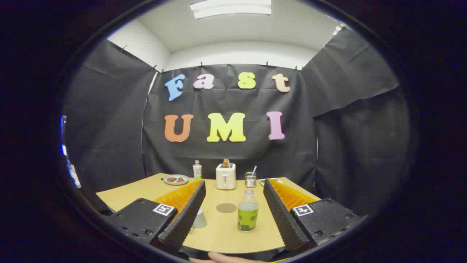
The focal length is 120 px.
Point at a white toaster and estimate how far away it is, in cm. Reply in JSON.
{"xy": [226, 176], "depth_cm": 69.4}
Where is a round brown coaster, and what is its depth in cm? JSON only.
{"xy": [226, 207], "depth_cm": 45.8}
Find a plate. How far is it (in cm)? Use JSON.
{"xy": [175, 179], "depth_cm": 75.5}
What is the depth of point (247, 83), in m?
1.130
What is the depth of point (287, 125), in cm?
104.4
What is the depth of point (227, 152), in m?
1.018
